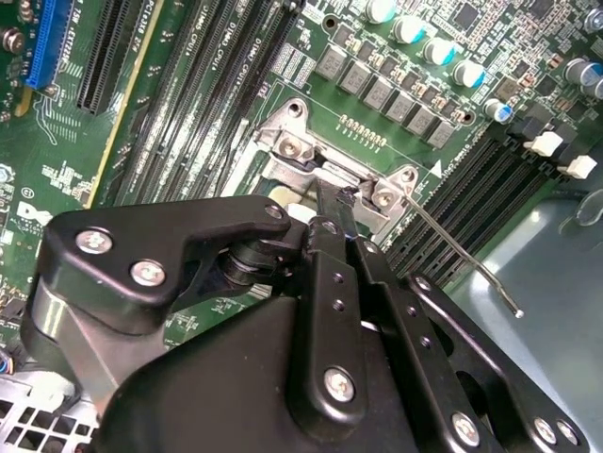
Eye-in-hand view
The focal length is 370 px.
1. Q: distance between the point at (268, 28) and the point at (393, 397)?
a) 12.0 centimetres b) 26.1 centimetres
a
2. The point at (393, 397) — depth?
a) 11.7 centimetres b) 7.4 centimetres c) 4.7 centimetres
b
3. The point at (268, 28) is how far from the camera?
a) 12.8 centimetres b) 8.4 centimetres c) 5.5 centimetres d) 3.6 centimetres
a
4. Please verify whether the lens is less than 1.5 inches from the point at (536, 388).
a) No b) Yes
a
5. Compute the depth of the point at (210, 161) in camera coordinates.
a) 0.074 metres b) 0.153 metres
b
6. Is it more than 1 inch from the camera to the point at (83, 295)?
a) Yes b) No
a
